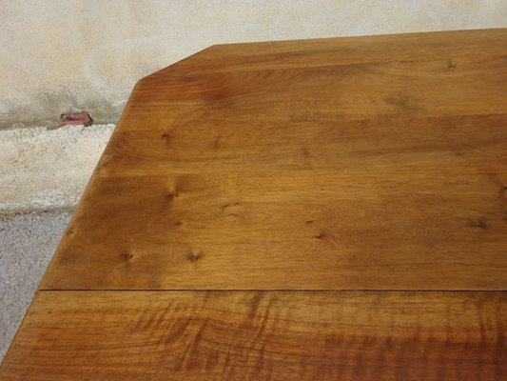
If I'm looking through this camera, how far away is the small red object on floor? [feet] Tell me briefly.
Around 7.0 ft.
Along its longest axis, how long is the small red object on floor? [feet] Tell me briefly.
That's around 0.3 ft.
